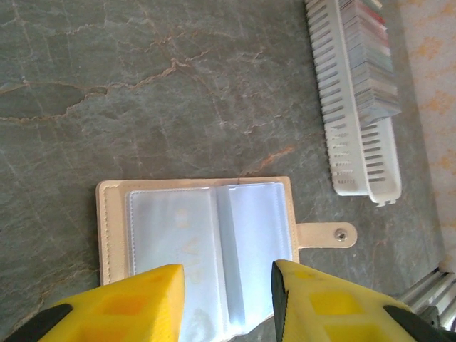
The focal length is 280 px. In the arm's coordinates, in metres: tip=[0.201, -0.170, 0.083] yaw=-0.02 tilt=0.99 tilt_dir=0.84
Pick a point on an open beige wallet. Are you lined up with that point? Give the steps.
Open beige wallet: at (142, 214)
Where the gripper would land if it went straight down: (137, 263)
Offset right in the image: about 0.002 m
Offset up in the image: about 0.024 m
Image right, in the arm's axes = (cos(yaw), sin(yaw)) = (cos(-0.02), sin(-0.02)) = (1.000, -0.020)
Image up, in the arm's axes = (-sin(yaw), cos(yaw)) = (0.020, 1.000)
Move = offset right * image right + offset up * image up = 0.002 * (1.000, -0.020) + 0.024 * (0.020, 1.000) = (0.002, 0.024) m
Goal = tip + move = (0.201, -0.170) + (0.002, 0.024) = (0.203, -0.146) m
Distance to move = sqrt(0.002^2 + 0.024^2) = 0.024 m
Lined up (within 0.02 m)? 0.024 >= 0.02, so no
